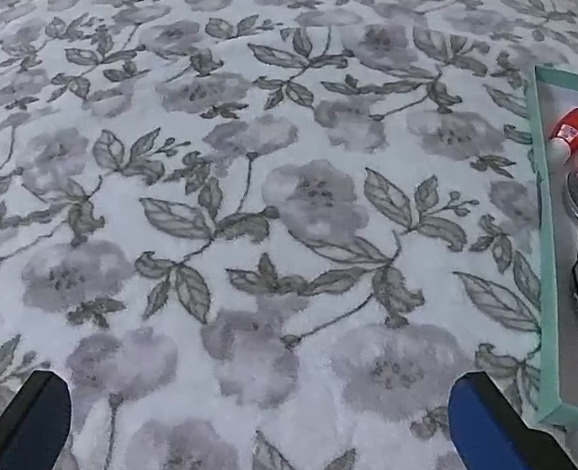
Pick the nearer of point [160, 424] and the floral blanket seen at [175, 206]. point [160, 424]
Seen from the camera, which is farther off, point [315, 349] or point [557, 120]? point [557, 120]
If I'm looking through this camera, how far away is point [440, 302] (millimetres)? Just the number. 290
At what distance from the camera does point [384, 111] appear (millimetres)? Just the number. 395
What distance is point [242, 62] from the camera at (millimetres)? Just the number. 447
